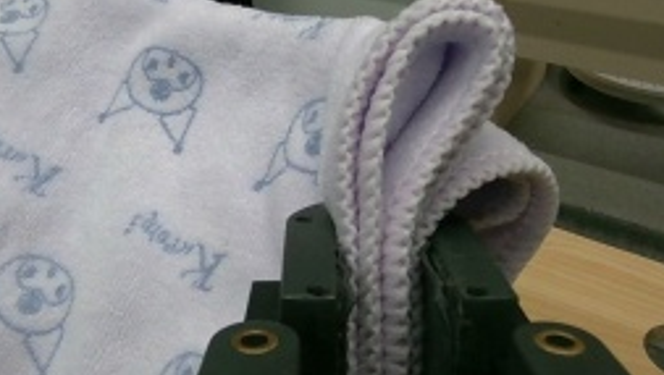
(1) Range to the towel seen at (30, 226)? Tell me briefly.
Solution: The towel seen at (30, 226) sits about 0.121 meters away.
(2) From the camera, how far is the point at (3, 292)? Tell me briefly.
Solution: 0.112 meters, roughly.
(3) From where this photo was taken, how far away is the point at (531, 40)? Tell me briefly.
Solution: It's about 1.375 meters away.
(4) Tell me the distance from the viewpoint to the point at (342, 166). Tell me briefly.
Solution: 0.092 meters, roughly.
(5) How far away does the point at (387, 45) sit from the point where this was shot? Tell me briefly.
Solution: Close to 0.091 meters.
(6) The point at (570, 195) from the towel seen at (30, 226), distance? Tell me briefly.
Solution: Somewhere around 1.501 meters.
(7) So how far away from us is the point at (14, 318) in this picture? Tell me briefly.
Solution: Somewhere near 0.110 meters.
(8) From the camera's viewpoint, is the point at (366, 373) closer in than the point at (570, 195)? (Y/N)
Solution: Y
